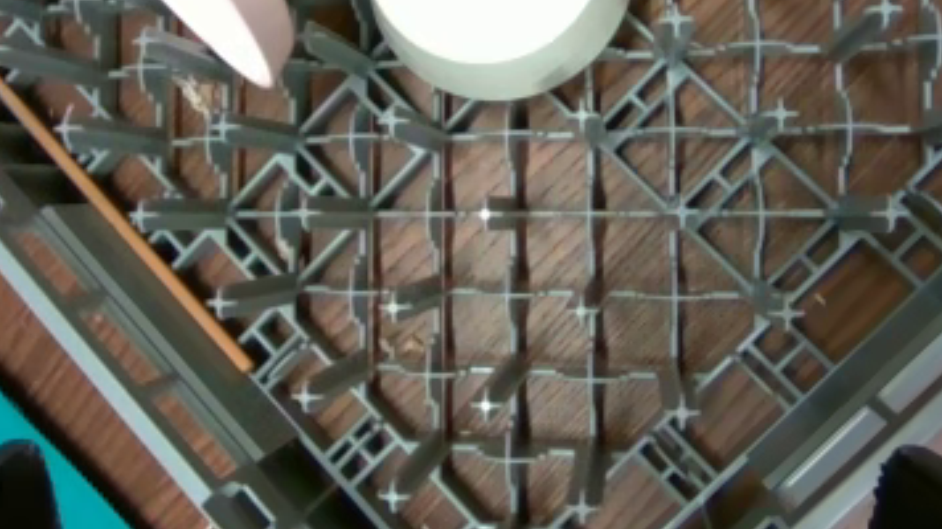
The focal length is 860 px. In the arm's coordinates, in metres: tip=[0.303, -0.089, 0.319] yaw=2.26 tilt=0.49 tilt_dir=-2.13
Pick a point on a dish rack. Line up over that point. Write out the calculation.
Dish rack: at (607, 302)
Spot straight below the gripper: (577, 271)
Gap right in the picture ≈ 0.014 m
Gap up in the picture ≈ -0.014 m
Picture right, in the arm's axes = (cos(yaw), sin(yaw)) = (cos(2.26), sin(2.26)) = (-0.636, 0.772)
Picture up, in the arm's axes = (-sin(yaw), cos(yaw)) = (-0.772, -0.636)
Move = gap right · picture right + gap up · picture up = 0.014 · (-0.636, 0.772) + (-0.014) · (-0.772, -0.636) = (0.002, 0.020) m
Goal = tip + move = (0.303, -0.089) + (0.002, 0.020) = (0.305, -0.069) m
Distance to move = √(0.002² + 0.020²) = 0.02010 m
Lined up before the move (within 0.02 m)? 0.02010 ≥ 0.02, so no
